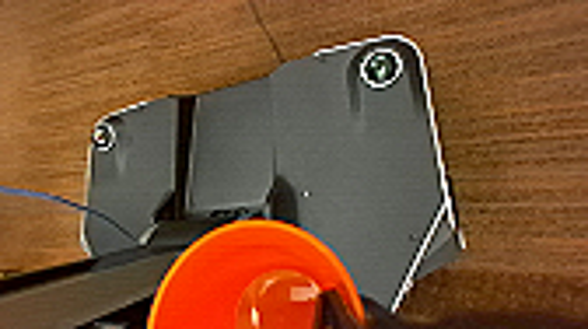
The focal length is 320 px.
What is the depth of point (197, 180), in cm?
58.0
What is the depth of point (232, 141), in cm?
56.9
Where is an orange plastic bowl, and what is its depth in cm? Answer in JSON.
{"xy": [246, 278], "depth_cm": 16.6}
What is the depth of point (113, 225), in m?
0.595
